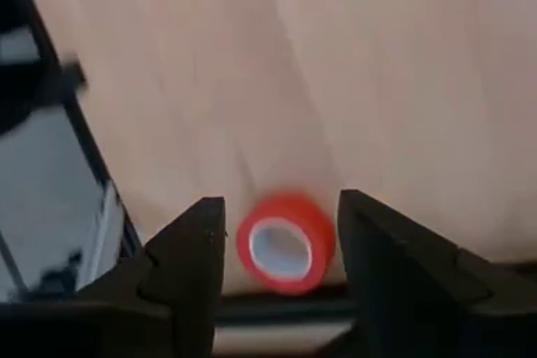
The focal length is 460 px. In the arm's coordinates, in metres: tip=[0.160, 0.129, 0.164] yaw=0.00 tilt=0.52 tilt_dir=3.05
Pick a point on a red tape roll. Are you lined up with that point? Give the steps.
Red tape roll: pixel (280, 244)
Spot straight below the gripper: (408, 84)
Offset right in the picture ≈ -0.061 m
Offset up in the picture ≈ -0.104 m
Picture right, in the arm's axes = (cos(yaw), sin(yaw)) = (cos(0.00), sin(0.00)) = (1.000, 0.000)
Picture up, in the arm's axes = (-sin(yaw), cos(yaw)) = (0.000, 1.000)
Move = offset right × picture right + offset up × picture up = -0.061 × (1.000, 0.000) + (-0.104) × (0.000, 1.000) = (-0.061, -0.104) m
Goal = tip + move = (0.160, 0.129) + (-0.061, -0.104) = (0.099, 0.025) m
Length of the move = √((-0.061)² + (-0.104)²) = 0.121 m
Lined up (within 0.02 m)? 0.121 ≥ 0.02, so no
